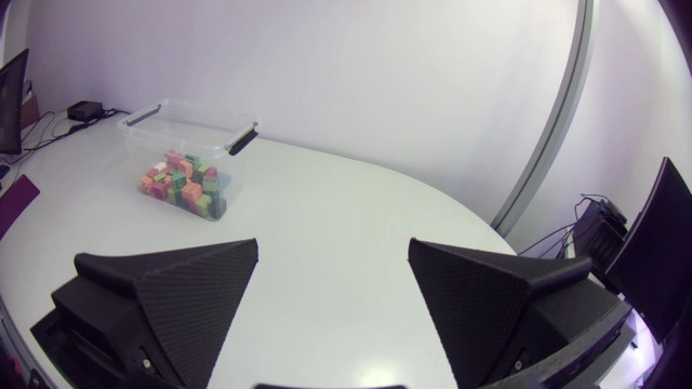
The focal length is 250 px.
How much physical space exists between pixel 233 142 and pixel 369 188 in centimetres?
40.6

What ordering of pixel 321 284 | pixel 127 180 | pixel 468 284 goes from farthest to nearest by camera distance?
1. pixel 127 180
2. pixel 321 284
3. pixel 468 284

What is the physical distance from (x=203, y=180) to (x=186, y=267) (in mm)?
383

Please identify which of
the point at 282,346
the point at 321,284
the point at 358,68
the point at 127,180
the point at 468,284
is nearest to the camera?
the point at 468,284

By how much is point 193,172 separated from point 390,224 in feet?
1.439

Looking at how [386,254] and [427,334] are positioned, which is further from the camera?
[386,254]

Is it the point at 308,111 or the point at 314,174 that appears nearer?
the point at 314,174

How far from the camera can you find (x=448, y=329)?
0.066 m

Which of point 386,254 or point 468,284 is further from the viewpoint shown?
point 386,254

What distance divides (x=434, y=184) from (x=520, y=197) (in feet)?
1.095

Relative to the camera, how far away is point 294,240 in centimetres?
46.2

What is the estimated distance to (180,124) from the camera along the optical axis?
19.77 inches

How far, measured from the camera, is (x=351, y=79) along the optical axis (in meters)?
0.683

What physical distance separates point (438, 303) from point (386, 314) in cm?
34.1

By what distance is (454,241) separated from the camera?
0.557m

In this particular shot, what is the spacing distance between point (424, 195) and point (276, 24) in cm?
68.3

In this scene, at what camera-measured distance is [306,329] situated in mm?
316

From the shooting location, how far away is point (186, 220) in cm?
42.5

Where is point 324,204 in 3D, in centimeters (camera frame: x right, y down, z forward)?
(-2.7, 5.3, 57.6)

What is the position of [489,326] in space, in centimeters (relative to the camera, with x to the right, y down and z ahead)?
(4.0, 3.8, 4.7)

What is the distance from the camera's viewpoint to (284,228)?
0.482 metres

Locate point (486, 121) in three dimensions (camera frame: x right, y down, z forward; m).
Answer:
(0.505, -0.204, 0.703)

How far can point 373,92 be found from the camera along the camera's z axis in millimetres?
698
